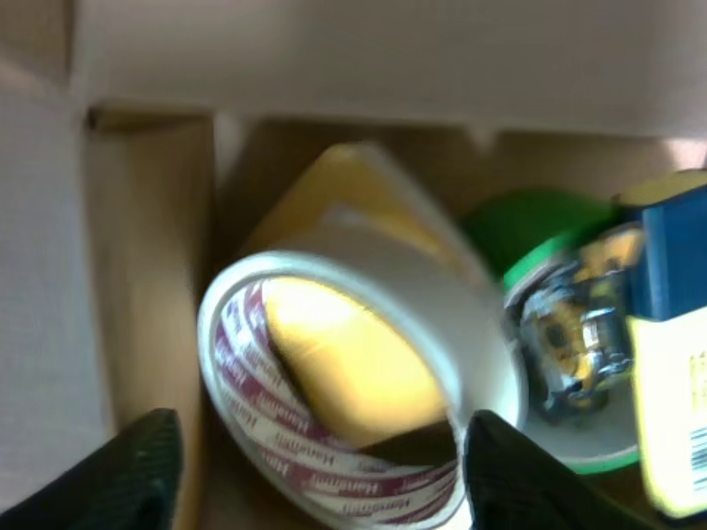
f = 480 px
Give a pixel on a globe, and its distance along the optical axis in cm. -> There isn't a globe in this view.
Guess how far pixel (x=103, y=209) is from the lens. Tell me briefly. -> In this image, the depth of pixel (x=103, y=209) is roughly 16.3 centimeters.
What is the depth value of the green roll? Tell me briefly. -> The camera is separated from the green roll by 14.5 centimeters.
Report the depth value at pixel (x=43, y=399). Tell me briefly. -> Pixel (x=43, y=399) lies at roughly 18.3 centimeters from the camera.
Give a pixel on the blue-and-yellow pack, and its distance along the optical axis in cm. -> (x=687, y=340), 13.3 centimeters
